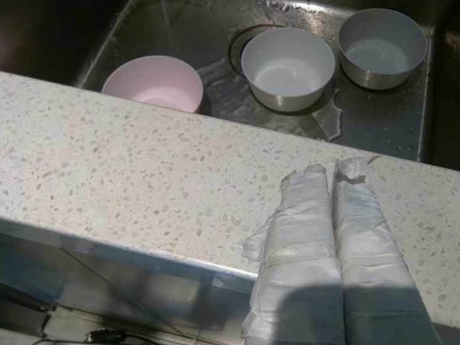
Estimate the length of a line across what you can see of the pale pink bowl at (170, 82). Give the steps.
True size ≈ 10.9 cm
Endpoints: (115, 70), (202, 89)
Apparent size = √((202 − 115)² + (89 − 70)²) = 89 px
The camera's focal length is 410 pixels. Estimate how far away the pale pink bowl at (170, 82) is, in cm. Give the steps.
Depth = focal length × true size / apparent size = 410 × 10.9 / 89 = 50.2 cm
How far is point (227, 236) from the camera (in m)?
0.224
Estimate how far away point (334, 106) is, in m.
0.551
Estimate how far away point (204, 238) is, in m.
0.223
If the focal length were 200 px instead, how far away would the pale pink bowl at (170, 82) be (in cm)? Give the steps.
Depth = focal length × true size / apparent size = 200 × 10.9 / 89 = 24.5 cm
